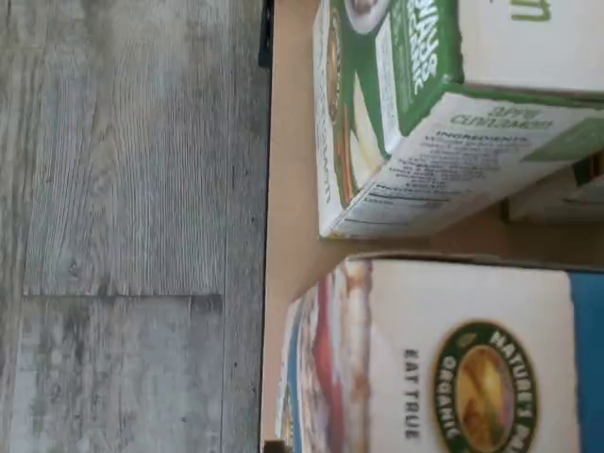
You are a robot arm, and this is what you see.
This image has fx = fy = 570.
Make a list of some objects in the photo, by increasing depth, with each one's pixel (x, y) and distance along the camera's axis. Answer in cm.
1. green and white box: [429, 114]; 14.0 cm
2. green and white box: [575, 193]; 27.2 cm
3. brown cardboard box: [296, 258]; 31.9 cm

